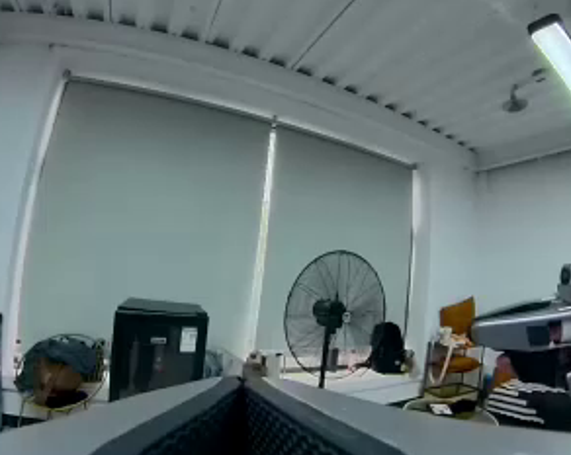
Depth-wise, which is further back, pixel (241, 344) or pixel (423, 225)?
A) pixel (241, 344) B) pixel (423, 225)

B) pixel (423, 225)

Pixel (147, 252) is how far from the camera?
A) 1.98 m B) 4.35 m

A) 1.98 m

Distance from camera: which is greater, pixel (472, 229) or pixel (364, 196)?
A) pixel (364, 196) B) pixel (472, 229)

B) pixel (472, 229)

